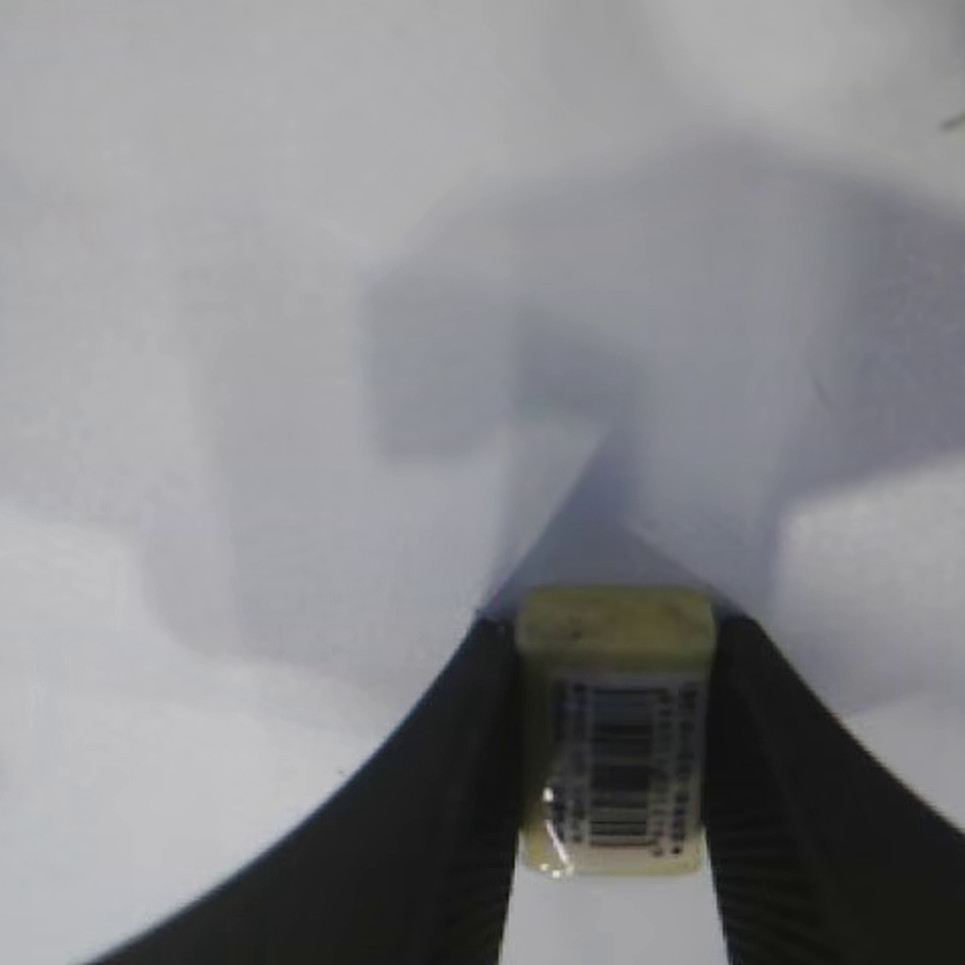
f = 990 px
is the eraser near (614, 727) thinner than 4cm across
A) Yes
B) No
A)

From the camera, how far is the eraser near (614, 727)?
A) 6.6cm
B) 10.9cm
B)

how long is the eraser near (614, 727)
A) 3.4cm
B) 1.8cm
A)

